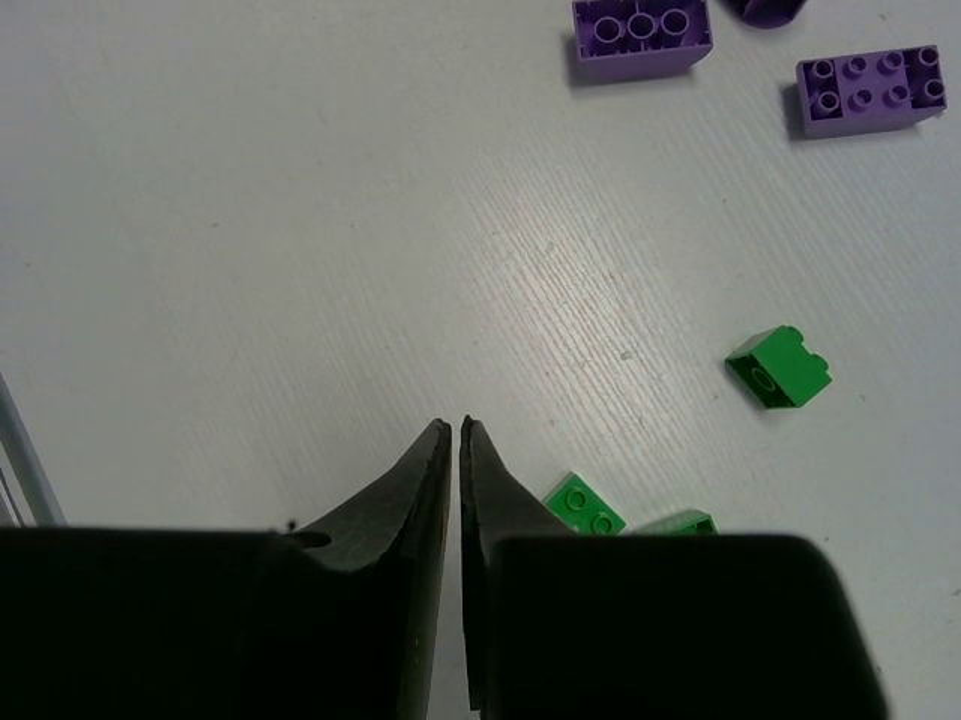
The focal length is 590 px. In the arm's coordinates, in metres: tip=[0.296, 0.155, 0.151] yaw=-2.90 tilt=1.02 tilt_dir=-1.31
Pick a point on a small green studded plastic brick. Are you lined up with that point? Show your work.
Small green studded plastic brick: at (575, 503)
Going straight down, the gripper lands at: (476, 440)
Error right in the picture ≈ 0.046 m
Error up in the picture ≈ -0.028 m
Picture right, in the arm's axes = (cos(yaw), sin(yaw)) = (cos(-2.90), sin(-2.90)) = (-0.971, -0.239)
Picture up, in the arm's axes = (-sin(yaw), cos(yaw)) = (0.239, -0.971)
Move = error right · picture right + error up · picture up = 0.046 · (-0.971, -0.239) + (-0.028) · (0.239, -0.971) = (-0.051, 0.016) m
New position = tip + move = (0.296, 0.155) + (-0.051, 0.016) = (0.245, 0.171) m
Length of the move = √((-0.051)² + 0.016²) = 0.053 m
Lined up (within 0.02 m)? 0.053 ≥ 0.02, so no
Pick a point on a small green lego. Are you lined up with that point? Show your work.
Small green lego: at (775, 366)
Going straight down, the gripper lands at: (476, 440)
Error right in the picture ≈ 0.131 m
Error up in the picture ≈ 0.033 m
Picture right, in the arm's axes = (cos(yaw), sin(yaw)) = (cos(-2.90), sin(-2.90)) = (-0.971, -0.239)
Picture up, in the arm's axes = (-sin(yaw), cos(yaw)) = (0.239, -0.971)
Move = error right · picture right + error up · picture up = 0.131 · (-0.971, -0.239) + 0.033 · (0.239, -0.971) = (-0.119, -0.063) m
New position = tip + move = (0.296, 0.155) + (-0.119, -0.063) = (0.177, 0.092) m
Length of the move = √((-0.119)² + (-0.063)²) = 0.135 m
Lined up (within 0.02 m)? 0.135 ≥ 0.02, so no
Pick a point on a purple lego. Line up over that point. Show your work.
Purple lego: at (892, 89)
Going straight down, the gripper lands at: (476, 440)
Error right in the picture ≈ 0.193 m
Error up in the picture ≈ 0.163 m
Picture right, in the arm's axes = (cos(yaw), sin(yaw)) = (cos(-2.90), sin(-2.90)) = (-0.971, -0.239)
Picture up, in the arm's axes = (-sin(yaw), cos(yaw)) = (0.239, -0.971)
Move = error right · picture right + error up · picture up = 0.193 · (-0.971, -0.239) + 0.163 · (0.239, -0.971) = (-0.148, -0.204) m
New position = tip + move = (0.296, 0.155) + (-0.148, -0.204) = (0.148, -0.049) m
Length of the move = √((-0.148)² + (-0.204)²) = 0.252 m
Already lined up (within 0.02 m)? 0.252 ≥ 0.02, so no
